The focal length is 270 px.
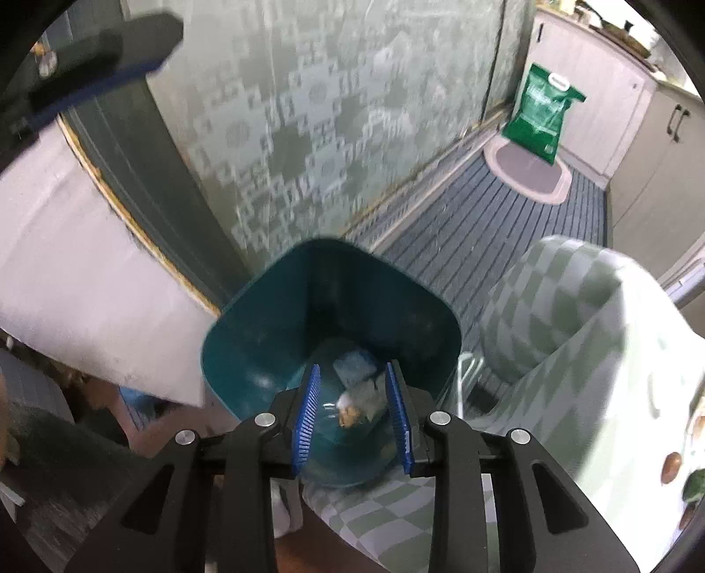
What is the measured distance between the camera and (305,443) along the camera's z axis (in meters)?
0.077

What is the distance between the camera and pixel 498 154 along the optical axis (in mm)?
837

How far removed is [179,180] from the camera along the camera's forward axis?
187mm

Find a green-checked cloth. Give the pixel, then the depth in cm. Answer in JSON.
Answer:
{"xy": [551, 309], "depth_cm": 15.1}

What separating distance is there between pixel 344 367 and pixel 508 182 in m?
0.813

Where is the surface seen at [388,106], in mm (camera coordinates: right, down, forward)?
(58, -303, 350)

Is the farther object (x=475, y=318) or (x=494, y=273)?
(x=494, y=273)

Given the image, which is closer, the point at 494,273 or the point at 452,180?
the point at 494,273

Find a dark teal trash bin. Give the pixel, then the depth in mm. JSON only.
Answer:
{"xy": [265, 326], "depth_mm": 345}

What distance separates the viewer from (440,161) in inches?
24.98

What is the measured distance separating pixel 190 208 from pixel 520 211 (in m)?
0.861

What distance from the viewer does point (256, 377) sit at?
0.376m

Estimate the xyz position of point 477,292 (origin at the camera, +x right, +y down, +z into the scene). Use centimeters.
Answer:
(29.3, -1.0, 58.5)

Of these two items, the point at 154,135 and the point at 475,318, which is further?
the point at 475,318

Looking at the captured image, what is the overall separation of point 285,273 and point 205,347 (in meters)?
0.129

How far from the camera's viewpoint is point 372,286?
1.096 feet

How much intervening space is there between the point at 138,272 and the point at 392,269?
0.251 m

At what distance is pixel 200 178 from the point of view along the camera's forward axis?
211 millimetres

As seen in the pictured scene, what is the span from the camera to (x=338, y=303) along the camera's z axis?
41.6cm
